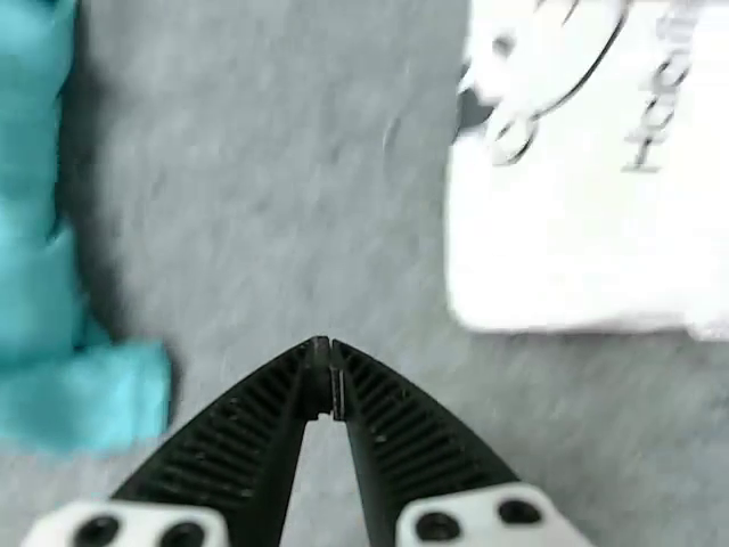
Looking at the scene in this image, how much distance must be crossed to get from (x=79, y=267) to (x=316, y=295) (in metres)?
0.115

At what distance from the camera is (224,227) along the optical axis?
0.818 feet

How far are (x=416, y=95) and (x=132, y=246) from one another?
15.4 centimetres

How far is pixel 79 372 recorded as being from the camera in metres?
0.231

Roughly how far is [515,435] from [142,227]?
20.6cm

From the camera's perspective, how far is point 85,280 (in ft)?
0.825

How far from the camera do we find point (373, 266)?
0.249 m

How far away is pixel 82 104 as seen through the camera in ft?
0.813

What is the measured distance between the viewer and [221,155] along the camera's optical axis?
9.76 inches

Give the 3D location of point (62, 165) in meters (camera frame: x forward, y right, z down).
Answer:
(0.249, -0.139, -0.049)

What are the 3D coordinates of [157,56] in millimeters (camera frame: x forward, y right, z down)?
(246, -92, -100)

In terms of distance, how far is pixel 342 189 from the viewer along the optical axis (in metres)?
0.248

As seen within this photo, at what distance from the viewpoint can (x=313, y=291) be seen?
9.84 inches

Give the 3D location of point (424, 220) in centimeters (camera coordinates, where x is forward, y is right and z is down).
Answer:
(24.8, 3.5, -2.3)

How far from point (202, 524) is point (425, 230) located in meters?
0.193

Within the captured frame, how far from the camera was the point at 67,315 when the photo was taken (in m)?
0.240

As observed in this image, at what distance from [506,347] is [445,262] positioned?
0.050m

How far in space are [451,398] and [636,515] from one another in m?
0.107
